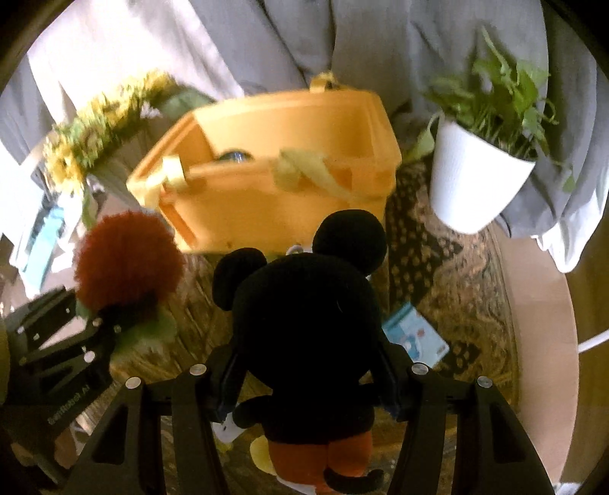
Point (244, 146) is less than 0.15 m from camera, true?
No.
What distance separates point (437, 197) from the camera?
0.289 m.
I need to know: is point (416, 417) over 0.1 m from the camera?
No.
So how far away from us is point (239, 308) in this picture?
0.089 m.
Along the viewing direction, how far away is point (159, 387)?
0.064 m.
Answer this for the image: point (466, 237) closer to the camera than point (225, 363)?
No.
